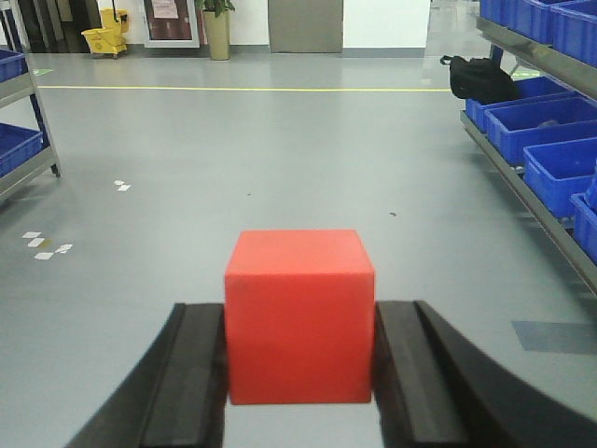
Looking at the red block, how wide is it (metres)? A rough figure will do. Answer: About 0.03 m, judging by the image.
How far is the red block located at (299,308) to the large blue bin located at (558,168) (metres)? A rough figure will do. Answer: Best guess: 2.08 m.
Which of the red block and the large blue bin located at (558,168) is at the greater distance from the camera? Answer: The large blue bin is farther.
